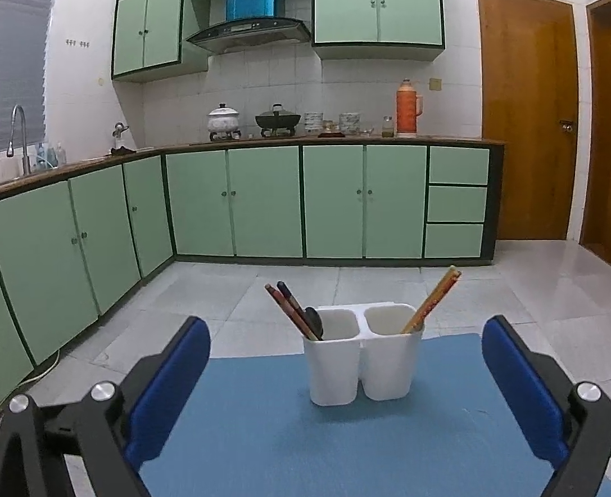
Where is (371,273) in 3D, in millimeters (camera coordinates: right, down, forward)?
(383, 150, 1994)

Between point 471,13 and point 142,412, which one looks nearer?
point 142,412

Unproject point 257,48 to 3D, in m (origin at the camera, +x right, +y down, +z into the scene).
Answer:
(-0.398, -1.465, 2.240)

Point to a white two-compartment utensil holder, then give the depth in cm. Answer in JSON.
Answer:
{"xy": [364, 373], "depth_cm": 41.7}

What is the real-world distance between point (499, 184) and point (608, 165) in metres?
1.272

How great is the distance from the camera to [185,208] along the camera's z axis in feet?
7.111

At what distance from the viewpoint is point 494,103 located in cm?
209.0

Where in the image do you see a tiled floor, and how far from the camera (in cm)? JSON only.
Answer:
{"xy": [541, 297], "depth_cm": 151.9}

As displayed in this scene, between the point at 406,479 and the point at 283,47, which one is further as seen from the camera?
the point at 283,47

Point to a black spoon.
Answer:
(312, 319)

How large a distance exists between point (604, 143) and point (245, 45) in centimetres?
286.6

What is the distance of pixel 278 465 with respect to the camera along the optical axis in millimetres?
340

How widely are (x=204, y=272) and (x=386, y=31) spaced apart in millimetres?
1830

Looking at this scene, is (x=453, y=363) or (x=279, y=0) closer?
(x=453, y=363)

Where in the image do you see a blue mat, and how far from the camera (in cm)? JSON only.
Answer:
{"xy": [344, 477], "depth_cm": 31.9}

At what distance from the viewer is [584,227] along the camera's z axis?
2.143 metres

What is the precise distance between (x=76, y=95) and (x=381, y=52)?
202.9 cm

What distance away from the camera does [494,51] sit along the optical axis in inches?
76.83

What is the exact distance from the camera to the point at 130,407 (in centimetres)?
7.9

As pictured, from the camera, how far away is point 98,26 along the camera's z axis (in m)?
1.741

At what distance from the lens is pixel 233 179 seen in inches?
80.56
